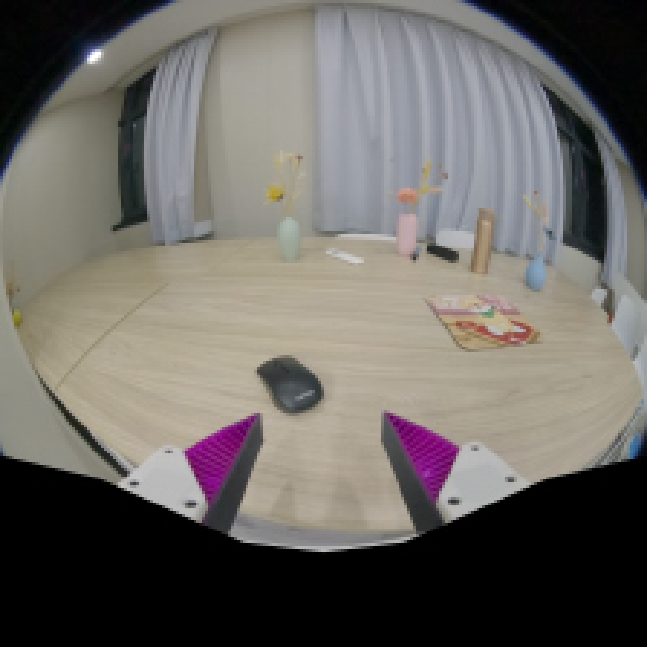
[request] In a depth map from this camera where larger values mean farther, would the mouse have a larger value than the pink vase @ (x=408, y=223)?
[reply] no
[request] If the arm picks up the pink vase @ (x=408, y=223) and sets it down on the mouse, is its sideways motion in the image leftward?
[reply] yes
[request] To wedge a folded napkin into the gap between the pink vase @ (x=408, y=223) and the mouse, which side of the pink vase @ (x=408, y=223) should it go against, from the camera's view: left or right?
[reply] left
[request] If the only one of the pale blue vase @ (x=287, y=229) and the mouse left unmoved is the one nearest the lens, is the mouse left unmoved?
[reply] yes
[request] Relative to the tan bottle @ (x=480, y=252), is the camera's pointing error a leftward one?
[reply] yes
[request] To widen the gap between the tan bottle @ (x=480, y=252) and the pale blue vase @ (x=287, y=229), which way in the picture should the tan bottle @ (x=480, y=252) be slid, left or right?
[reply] right
